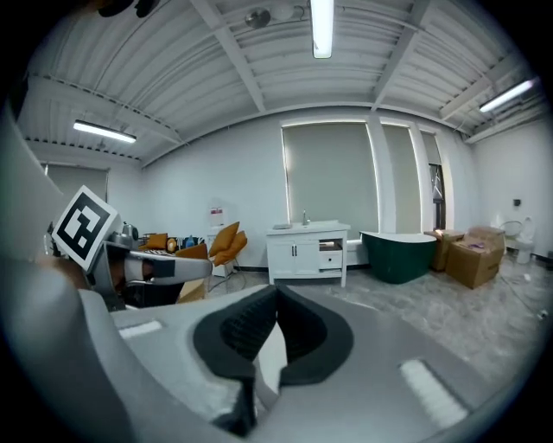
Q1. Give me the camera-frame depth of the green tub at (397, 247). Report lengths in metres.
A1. 1.088 metres.

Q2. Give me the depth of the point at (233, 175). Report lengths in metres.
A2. 2.058 metres.

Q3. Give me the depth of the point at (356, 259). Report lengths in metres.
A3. 1.745 metres.

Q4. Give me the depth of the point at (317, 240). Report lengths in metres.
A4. 1.424 metres.

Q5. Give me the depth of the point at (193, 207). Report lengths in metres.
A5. 2.300 metres.

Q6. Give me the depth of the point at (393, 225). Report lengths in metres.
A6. 1.593 metres.

